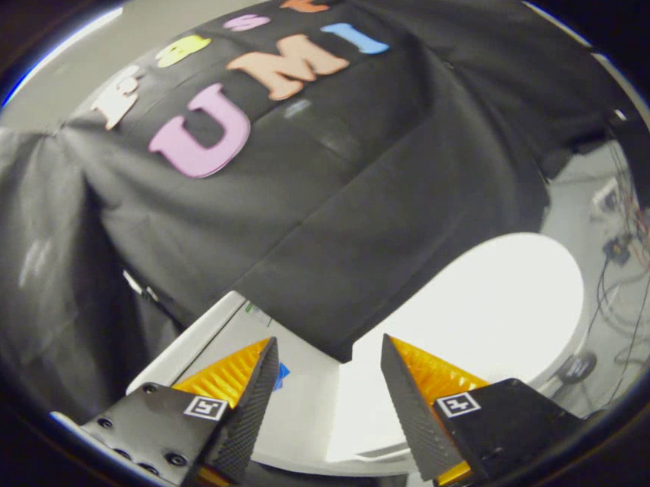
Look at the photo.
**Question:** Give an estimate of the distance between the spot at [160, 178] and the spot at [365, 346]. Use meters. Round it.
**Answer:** about 0.80m

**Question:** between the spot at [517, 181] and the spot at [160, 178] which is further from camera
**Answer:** the spot at [517, 181]

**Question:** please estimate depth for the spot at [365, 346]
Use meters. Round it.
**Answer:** about 0.49m

